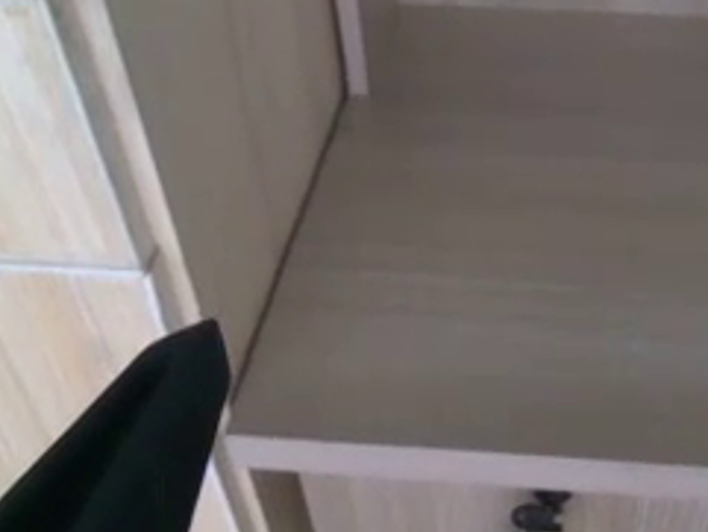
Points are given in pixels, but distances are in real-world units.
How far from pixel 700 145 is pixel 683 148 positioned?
1.2cm

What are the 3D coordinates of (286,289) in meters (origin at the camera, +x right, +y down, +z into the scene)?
(-0.036, 0.014, 0.557)

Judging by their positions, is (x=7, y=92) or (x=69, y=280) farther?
(x=69, y=280)

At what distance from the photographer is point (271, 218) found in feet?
1.822

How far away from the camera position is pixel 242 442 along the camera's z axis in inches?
19.29

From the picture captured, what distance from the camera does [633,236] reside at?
561 mm

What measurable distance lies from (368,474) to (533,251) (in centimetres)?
16.7

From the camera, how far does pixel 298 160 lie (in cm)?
59.7

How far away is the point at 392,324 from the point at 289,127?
0.131 m

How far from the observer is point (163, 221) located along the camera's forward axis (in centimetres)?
42.9

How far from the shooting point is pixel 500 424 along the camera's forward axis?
47.4cm

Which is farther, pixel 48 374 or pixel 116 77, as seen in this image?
pixel 48 374

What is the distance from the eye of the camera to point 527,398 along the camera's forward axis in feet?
1.587

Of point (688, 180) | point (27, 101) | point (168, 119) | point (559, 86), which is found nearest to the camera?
point (27, 101)

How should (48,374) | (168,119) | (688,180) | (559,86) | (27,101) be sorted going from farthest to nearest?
(559,86) → (688,180) → (48,374) → (168,119) → (27,101)

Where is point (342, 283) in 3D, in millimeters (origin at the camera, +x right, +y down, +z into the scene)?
(-5, 11, 557)

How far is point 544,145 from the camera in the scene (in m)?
0.626

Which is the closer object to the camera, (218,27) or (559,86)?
(218,27)

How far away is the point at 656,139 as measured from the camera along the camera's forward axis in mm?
621

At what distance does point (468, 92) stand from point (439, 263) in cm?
16.4

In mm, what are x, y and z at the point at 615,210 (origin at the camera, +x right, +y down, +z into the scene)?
(159, -34, 578)

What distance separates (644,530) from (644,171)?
0.755ft

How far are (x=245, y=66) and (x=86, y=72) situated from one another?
0.139 metres
